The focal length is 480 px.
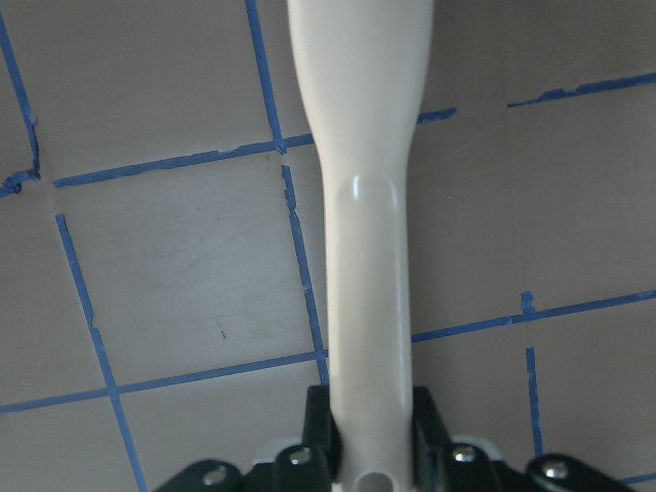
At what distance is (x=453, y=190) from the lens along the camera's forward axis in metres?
0.503

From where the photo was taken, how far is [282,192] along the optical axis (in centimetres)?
49.7

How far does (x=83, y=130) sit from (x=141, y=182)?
74 millimetres

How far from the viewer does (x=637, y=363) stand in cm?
55.9

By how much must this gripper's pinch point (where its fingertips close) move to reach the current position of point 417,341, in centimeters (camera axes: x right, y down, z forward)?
(8.7, 5.0, 38.2)

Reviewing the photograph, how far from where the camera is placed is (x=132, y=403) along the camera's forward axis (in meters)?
0.546

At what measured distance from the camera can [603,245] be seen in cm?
52.3

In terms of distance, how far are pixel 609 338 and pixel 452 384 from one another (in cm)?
18.9

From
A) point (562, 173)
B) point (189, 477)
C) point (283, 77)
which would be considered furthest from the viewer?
point (562, 173)

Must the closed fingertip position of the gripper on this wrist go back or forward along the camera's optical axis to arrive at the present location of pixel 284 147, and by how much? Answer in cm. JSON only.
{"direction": "forward", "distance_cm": 32.6}

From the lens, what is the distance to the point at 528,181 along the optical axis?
504 millimetres

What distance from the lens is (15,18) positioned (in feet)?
1.469

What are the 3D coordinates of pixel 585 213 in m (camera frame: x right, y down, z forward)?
(0.276, -0.037, 0.514)

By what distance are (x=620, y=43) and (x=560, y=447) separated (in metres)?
0.463

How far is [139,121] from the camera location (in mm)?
475

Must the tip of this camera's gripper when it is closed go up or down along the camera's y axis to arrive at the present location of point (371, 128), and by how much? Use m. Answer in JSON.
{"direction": "up", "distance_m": 0.088}

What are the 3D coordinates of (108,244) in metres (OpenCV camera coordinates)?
(-0.235, -0.004, 0.502)

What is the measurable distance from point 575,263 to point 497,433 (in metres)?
0.222

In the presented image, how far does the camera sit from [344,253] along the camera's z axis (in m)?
0.126

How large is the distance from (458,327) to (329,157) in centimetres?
45.3

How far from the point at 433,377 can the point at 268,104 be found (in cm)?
35.5

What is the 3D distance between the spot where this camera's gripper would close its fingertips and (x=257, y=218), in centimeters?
36.5

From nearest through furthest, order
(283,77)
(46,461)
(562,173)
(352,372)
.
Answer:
(352,372)
(283,77)
(562,173)
(46,461)

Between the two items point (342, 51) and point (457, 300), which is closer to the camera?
point (342, 51)

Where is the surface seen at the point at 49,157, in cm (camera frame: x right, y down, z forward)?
(-28.4, -9.1, 47.9)

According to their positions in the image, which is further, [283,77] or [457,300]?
[457,300]

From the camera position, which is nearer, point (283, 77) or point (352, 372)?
point (352, 372)
